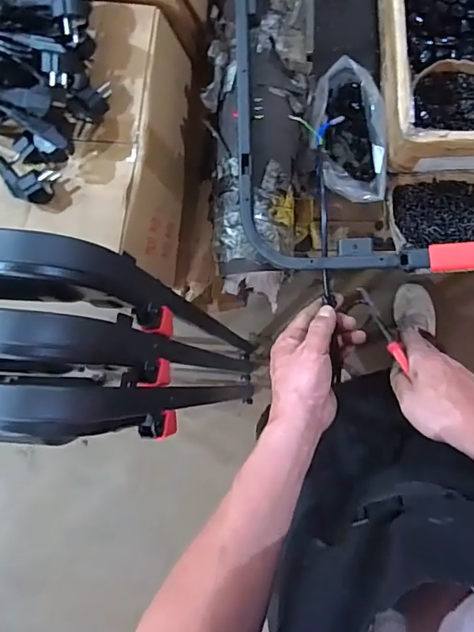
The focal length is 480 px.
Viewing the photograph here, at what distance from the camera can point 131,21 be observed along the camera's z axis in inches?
21.14

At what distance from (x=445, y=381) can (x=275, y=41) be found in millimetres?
463

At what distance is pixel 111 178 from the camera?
1.852 ft

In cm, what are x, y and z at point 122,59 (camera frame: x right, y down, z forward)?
(-13.7, -30.7, 54.6)

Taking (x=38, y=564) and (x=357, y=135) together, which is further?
(x=38, y=564)

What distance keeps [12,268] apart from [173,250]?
263 millimetres

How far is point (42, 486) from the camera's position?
1672 millimetres

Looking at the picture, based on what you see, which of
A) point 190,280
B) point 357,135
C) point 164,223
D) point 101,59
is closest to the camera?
point 101,59

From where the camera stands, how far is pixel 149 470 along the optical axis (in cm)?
164.1

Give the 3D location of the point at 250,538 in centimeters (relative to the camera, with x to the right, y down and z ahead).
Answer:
(1.6, 18.8, 47.3)

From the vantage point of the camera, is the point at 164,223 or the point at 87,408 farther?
the point at 164,223

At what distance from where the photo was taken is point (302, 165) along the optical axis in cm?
68.5

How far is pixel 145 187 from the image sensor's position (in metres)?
0.573

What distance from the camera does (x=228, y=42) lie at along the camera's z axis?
57.9cm

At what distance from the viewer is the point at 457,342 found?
4.503ft

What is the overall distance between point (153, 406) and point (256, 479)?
0.655 ft

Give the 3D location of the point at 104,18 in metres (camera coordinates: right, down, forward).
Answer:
(-0.162, -0.362, 0.548)

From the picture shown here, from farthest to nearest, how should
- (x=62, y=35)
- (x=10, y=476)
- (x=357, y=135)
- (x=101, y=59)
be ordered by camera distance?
(x=10, y=476), (x=357, y=135), (x=101, y=59), (x=62, y=35)

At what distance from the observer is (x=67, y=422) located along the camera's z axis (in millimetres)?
514

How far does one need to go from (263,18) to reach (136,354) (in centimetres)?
45.1

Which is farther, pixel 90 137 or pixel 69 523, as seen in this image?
pixel 69 523

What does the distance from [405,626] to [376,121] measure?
58.5 centimetres

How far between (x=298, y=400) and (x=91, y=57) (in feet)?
1.493
